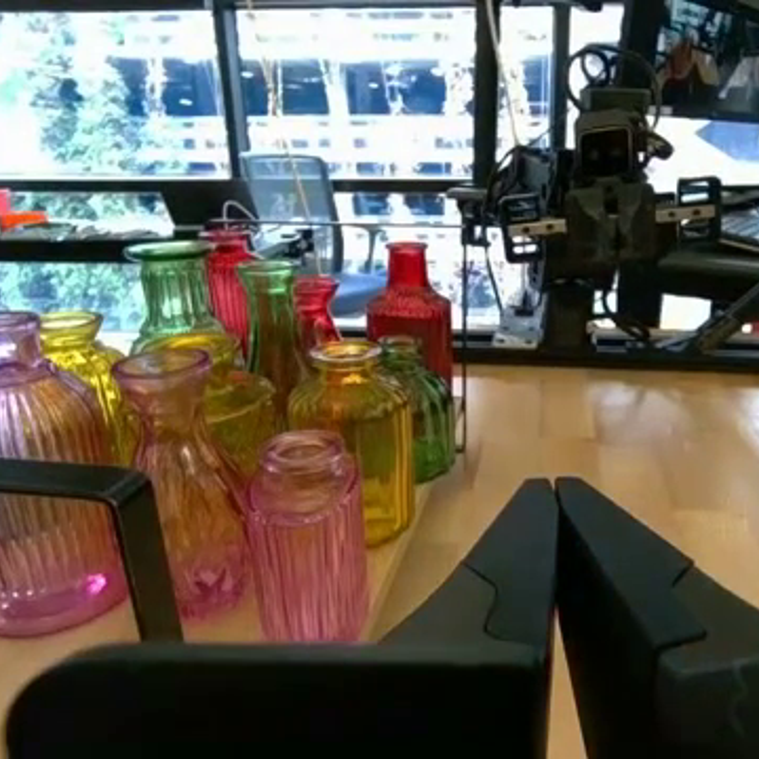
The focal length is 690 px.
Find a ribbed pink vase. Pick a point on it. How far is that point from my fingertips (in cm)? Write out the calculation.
Where the fingertips would meet: pixel (548, 506), depth ≈ 11.0 cm
Ribbed pink vase: pixel (302, 517), depth ≈ 26.0 cm
Forward = object depth - fingertip depth = 26.0 - 11.0 = 15.0 cm
Right of the fingertips ≈ -7.9 cm
Down from the fingertips ≈ 3.1 cm
Total distance = √(forward² + right² + down²) = √(15.0² + (-7.9)² + 3.1²) = 17.2 cm
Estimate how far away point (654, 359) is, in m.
0.74
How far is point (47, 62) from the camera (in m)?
3.04
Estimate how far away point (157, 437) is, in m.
0.27
